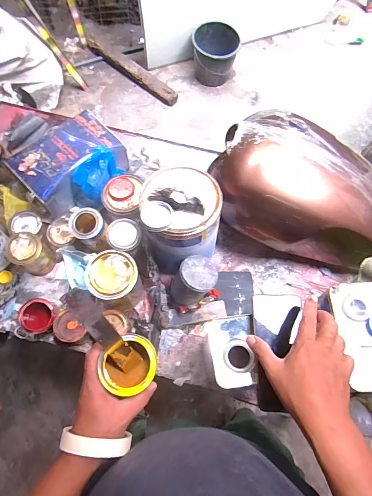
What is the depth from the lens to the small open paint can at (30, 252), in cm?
72.5
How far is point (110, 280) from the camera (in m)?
0.667
